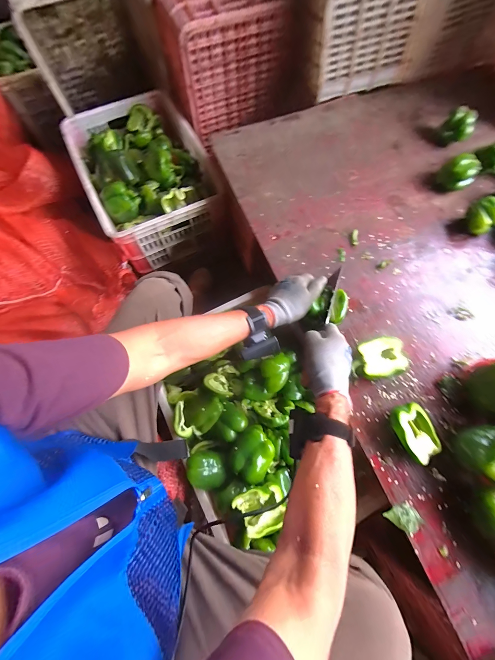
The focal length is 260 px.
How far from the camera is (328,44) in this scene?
26.69 inches

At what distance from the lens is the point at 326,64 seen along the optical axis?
0.714 meters

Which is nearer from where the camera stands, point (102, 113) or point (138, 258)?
point (138, 258)

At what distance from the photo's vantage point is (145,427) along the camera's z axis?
18.03 inches

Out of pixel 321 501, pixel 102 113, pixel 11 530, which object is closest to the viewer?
pixel 11 530

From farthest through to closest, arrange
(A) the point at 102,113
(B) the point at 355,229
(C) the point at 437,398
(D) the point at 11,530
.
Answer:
(A) the point at 102,113
(B) the point at 355,229
(C) the point at 437,398
(D) the point at 11,530

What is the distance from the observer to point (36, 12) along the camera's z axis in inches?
35.34

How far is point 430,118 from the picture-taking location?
28.74 inches

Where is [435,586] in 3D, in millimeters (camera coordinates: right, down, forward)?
(289, 394, 404)

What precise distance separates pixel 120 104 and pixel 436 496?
137.9 centimetres

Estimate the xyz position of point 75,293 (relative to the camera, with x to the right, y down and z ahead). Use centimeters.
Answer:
(-57.2, -12.1, 87.5)

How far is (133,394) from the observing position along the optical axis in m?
0.446

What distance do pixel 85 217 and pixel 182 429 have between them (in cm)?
94.7

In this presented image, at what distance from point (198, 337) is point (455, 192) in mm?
741

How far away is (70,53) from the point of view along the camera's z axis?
0.992 m

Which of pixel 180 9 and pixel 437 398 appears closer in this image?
pixel 437 398

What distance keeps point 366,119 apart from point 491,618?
1.087 meters

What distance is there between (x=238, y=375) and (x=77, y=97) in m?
1.482

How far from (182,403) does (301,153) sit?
0.685 meters

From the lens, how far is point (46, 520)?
0.533 ft

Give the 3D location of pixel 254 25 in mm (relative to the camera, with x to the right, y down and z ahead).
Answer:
(19, -819, 706)

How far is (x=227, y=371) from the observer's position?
570 mm

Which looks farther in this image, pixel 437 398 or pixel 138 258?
pixel 138 258
